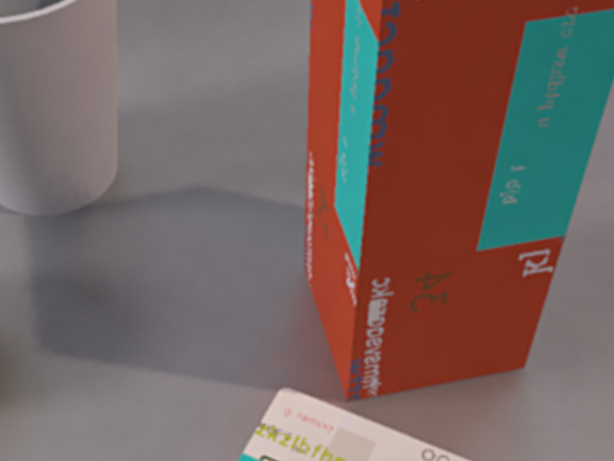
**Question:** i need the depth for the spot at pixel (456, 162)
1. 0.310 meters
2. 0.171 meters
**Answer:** 1

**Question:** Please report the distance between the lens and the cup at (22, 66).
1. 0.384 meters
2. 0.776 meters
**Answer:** 1

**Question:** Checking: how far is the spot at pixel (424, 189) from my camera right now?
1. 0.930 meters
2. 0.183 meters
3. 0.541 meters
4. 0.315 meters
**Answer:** 4

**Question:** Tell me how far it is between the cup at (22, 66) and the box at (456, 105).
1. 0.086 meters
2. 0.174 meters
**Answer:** 2

